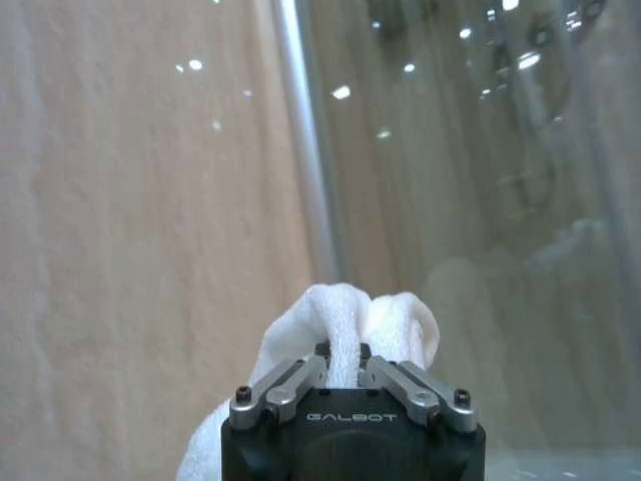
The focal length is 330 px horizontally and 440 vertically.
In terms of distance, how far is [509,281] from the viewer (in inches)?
17.06

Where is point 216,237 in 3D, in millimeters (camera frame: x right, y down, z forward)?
(-117, -7, 354)

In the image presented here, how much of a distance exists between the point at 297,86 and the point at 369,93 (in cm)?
12.1

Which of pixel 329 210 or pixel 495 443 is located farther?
pixel 329 210

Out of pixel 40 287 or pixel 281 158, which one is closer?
pixel 40 287

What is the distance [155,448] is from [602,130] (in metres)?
0.550

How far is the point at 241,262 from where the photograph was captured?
379 millimetres

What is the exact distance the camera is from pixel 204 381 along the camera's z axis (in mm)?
310

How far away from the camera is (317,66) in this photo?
22.24 inches

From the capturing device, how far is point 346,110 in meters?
0.537

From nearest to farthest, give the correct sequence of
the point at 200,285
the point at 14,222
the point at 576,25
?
the point at 14,222
the point at 200,285
the point at 576,25

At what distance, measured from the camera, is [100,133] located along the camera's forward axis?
0.271 meters

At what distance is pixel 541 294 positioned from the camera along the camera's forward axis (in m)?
0.411

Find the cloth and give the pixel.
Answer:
(346, 332)

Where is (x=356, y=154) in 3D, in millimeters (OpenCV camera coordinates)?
(52, -112, 525)

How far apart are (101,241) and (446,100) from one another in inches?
17.35

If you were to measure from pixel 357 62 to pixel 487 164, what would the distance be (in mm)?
237

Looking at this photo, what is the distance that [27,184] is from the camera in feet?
0.734
